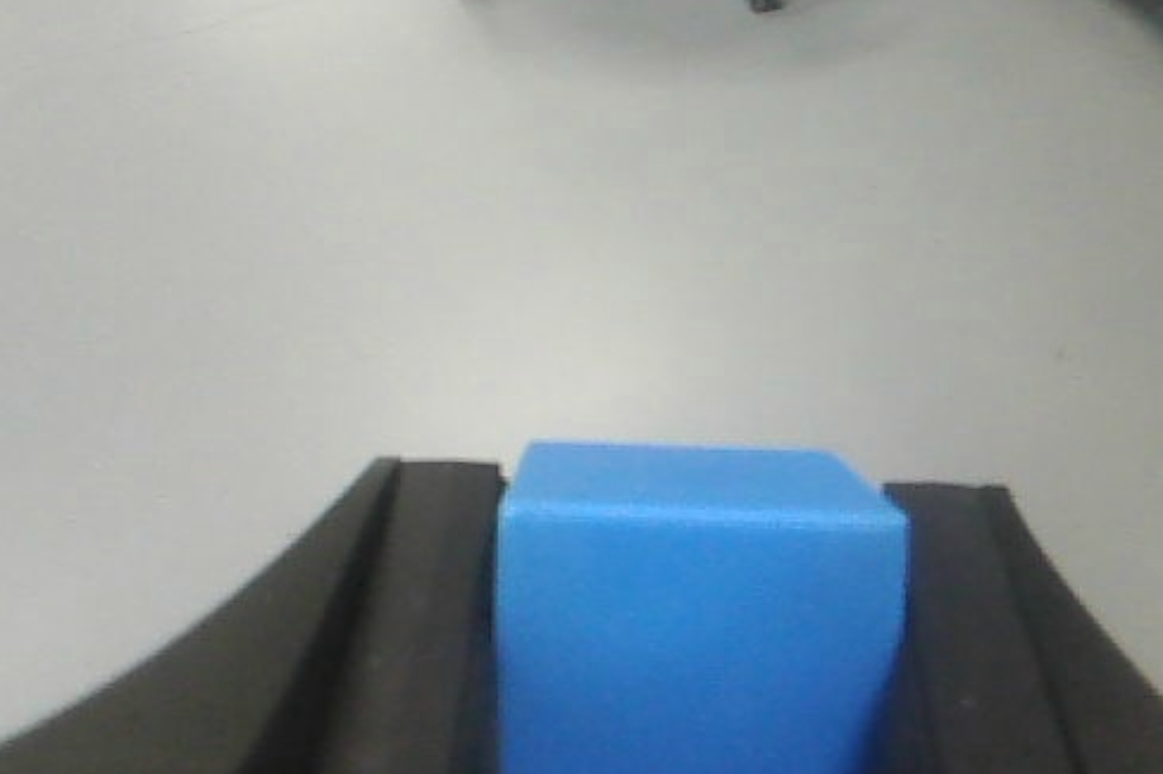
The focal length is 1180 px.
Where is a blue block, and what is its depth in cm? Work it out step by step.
Position in the image: (699, 601)
Edge pixels: (499, 677), (888, 682)
Apparent size = √((888 - 499)² + (682 - 677)²) = 389 px
True size ≈ 3.1 cm
Depth = focal length · true size / apparent size = 1180 · 3.1 / 389 = 9.4 cm
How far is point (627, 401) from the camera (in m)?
1.05
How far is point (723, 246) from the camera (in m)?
1.26
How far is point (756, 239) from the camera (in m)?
1.27
